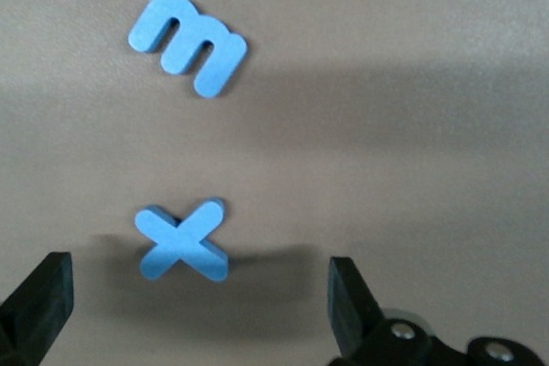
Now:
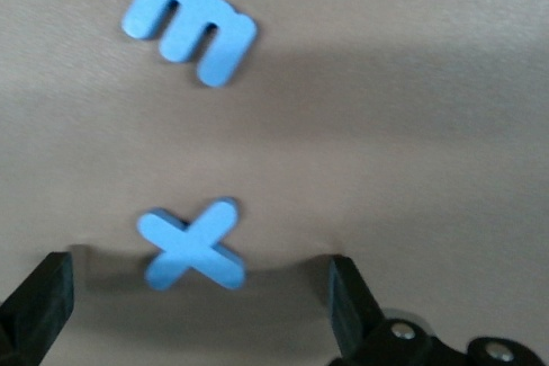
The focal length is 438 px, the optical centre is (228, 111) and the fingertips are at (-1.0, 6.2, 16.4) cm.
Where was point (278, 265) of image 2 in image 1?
[260, 260]
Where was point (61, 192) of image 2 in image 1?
[66, 186]
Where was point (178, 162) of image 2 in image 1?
[173, 164]
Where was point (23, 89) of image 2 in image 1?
[36, 92]
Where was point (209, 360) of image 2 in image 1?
[194, 345]
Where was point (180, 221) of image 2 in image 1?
[173, 218]
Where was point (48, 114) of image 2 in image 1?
[58, 116]
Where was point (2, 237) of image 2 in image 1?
[12, 225]
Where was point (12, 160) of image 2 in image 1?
[24, 156]
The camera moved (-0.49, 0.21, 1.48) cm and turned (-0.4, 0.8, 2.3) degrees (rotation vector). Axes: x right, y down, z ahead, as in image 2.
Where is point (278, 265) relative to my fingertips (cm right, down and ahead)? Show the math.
Same point in image 1: (260, 260)
Lens distortion: small
Without the rotation = (260, 260) rotated by (0.4, -0.8, -2.3) degrees = (260, 255)
Parallax in x = 260 − 278 = -18 px
Pixels from centre = 260 − 228 = 32 px
Depth = (focal length × move right − pixels from centre × move ahead) / parallax = (438 × (-0.49) − 32 × 1.48) / (-18) = (-214.62 − 47.36) / (-18) = -261.98 / (-18) = 14.6 cm
Right of the camera = (x − centre x) × depth / focal length = (278 − 228) × 14.6 / 438 = 1.7 cm
Down from the camera = (y − centre y) × depth / focal length = (265 − 111) × 14.6 / 438 = 5.1 cm
Offset = (right, down, depth) − fingertips = (1.7, 5.1, 14.6) − (-1.0, 6.2, 16.4) = (2.7, -1.1, -1.8) cm
Is that point where the fingertips would close? maybe
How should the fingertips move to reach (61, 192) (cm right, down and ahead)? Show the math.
Same point in image 1: (66, 186)
Lens distortion: small
Without the rotation = (66, 186) rotated by (0.4, -0.8, -2.3) degrees = (62, 190)
Parallax in y = 190 − 192 = -2 px, too small to triangulate
Depth ≈ 14.8 cm
Right of the camera = (x − centre x) × depth / focal length = (61 − 228) × 14.8 / 438 = -5.6 cm
Down from the camera = (y − centre y) × depth / focal length = (192 − 111) × 14.8 / 438 = 2.7 cm
Offset = (right, down, depth) − fingertips = (-5.6, 2.7, 14.8) − (-1.0, 6.2, 16.4) = (-4.6, -3.5, -1.6) cm
Is that point where the fingertips would close? no
